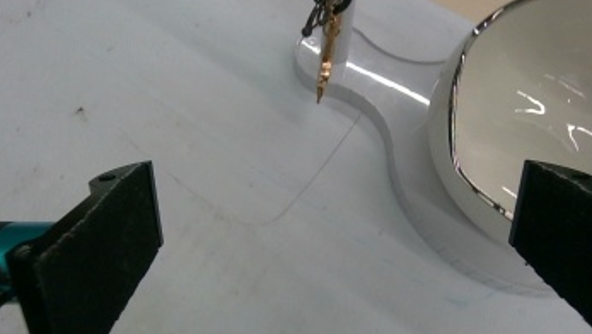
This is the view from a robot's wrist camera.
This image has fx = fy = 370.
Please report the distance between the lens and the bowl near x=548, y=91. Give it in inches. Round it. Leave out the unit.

8

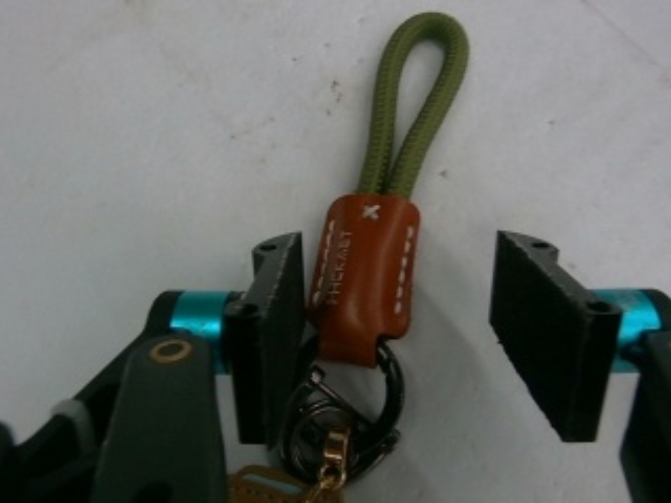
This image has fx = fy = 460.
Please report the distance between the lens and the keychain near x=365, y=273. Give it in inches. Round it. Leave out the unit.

4

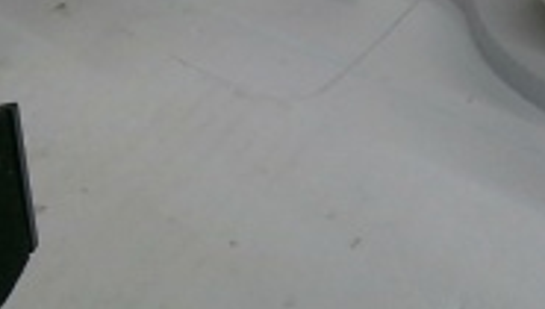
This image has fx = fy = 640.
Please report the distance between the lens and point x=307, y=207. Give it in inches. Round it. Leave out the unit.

10

